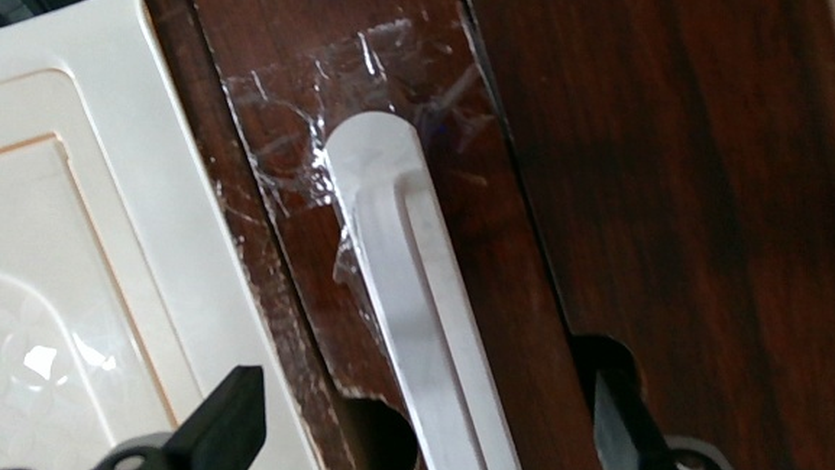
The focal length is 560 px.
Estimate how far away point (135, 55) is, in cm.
17.4
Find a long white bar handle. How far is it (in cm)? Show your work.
Pixel: (384, 190)
Edges: (381, 330), (468, 303)
Size in pixels = sqrt((468 - 381)**2 + (330 - 303)**2) = 91 px
Real size ~ 2.7 cm
Depth = focal length * real size / size in pixels = 560 * 2.7 / 91 = 16.6 cm
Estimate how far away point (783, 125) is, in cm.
19.2
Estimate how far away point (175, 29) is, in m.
0.173
